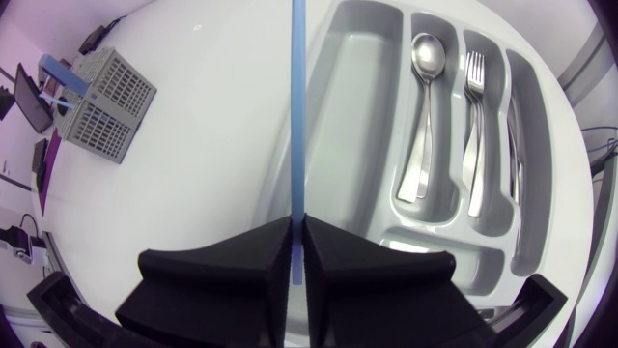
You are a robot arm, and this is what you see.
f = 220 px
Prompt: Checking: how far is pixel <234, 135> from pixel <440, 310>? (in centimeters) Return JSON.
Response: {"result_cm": 23.9}

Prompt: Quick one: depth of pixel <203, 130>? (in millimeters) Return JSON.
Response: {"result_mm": 249}

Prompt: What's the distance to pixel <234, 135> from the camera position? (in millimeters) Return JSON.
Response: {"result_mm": 237}

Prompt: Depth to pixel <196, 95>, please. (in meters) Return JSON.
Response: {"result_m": 0.271}

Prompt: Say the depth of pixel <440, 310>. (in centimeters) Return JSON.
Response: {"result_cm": 3.1}

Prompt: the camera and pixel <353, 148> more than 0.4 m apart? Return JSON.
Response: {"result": false}

